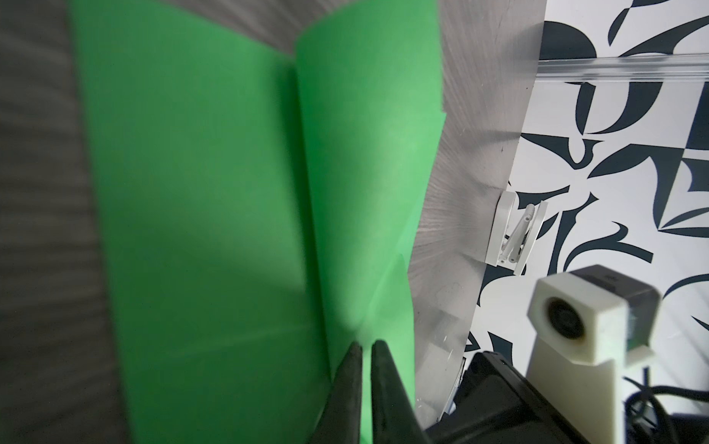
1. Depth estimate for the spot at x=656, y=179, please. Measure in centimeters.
50.7
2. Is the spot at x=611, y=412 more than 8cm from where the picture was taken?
yes
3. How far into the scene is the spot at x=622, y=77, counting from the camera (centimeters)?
53.1
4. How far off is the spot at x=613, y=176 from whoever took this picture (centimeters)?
54.4
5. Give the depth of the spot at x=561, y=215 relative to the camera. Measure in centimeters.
59.3
